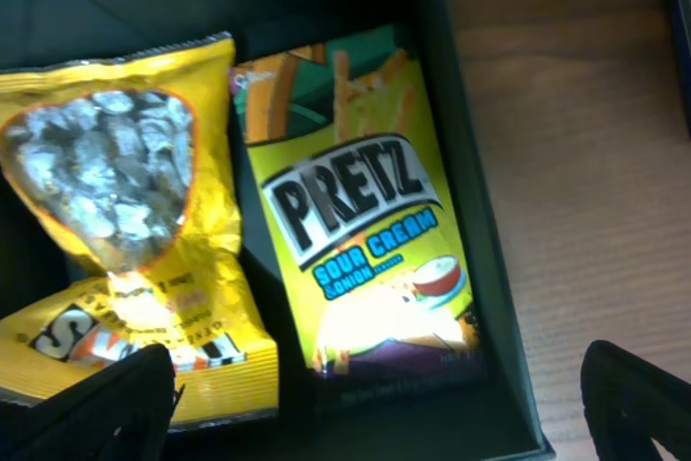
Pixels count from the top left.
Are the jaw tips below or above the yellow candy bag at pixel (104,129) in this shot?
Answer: below
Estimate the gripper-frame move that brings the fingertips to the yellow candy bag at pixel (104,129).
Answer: left 10.9 centimetres; up 3.4 centimetres; forward 9.9 centimetres
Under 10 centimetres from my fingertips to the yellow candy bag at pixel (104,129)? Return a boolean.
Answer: false
